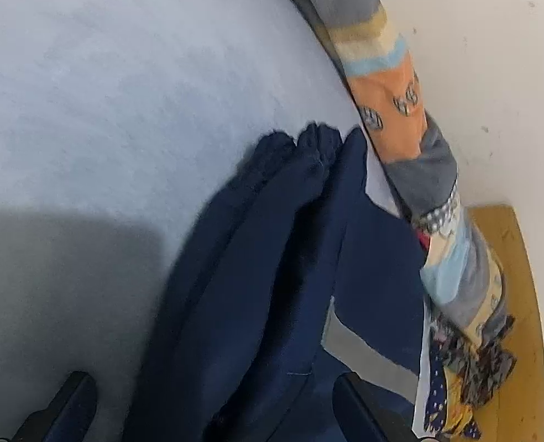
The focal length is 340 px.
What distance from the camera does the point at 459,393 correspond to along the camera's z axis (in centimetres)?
73.5

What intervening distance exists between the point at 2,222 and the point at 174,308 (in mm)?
75

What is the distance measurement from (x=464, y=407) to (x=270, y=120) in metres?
0.934

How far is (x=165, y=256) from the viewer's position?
13.7cm

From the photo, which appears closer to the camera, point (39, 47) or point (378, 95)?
point (39, 47)

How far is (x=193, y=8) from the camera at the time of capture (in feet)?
0.724

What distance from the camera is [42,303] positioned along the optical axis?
86 mm

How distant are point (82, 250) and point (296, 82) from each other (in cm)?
31.6

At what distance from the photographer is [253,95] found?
25.4cm

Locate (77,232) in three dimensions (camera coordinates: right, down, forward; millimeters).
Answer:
(-67, 2, 104)

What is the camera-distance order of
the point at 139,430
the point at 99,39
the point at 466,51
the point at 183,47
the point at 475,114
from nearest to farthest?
the point at 139,430
the point at 99,39
the point at 183,47
the point at 466,51
the point at 475,114

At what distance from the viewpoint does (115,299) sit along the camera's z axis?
0.361 feet

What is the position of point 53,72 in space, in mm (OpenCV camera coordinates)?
(-84, -66, 109)

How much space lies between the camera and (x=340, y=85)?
0.543m

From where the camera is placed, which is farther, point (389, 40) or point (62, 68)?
point (389, 40)

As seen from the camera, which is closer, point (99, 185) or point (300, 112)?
point (99, 185)

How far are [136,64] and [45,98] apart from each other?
6.0cm

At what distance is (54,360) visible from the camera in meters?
0.083

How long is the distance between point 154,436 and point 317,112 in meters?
0.363

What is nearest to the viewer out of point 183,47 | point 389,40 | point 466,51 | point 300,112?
point 183,47

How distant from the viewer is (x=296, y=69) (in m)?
0.373

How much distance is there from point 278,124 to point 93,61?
0.559 ft

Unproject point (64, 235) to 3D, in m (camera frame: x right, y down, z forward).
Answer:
(-0.069, 0.002, 0.100)
